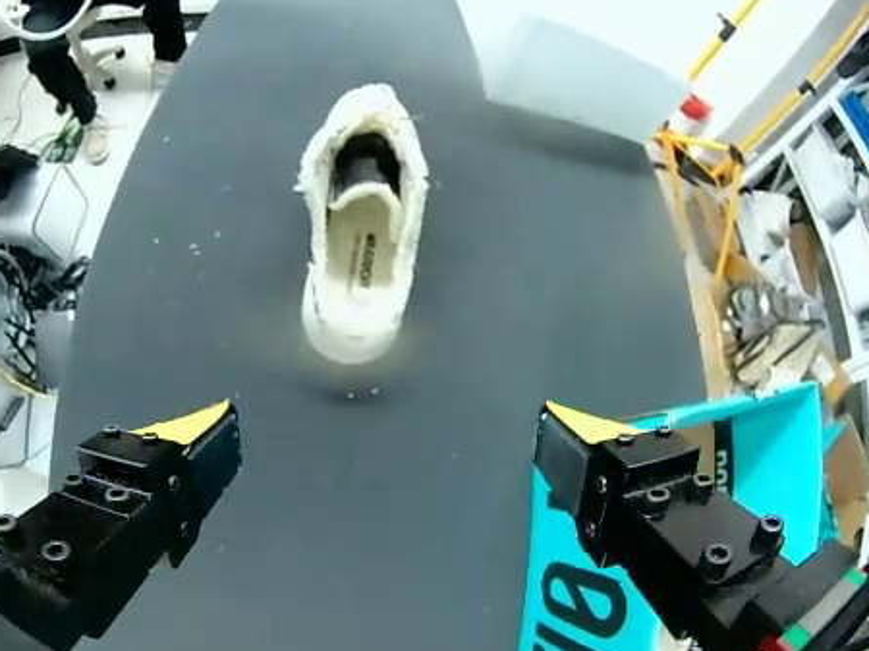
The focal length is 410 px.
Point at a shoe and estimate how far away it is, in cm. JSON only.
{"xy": [362, 186], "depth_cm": 28.3}
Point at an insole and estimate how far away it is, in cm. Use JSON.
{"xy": [362, 250], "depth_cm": 32.8}
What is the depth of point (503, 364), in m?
0.339
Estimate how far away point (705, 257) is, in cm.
159.3
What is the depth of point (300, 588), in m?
0.228
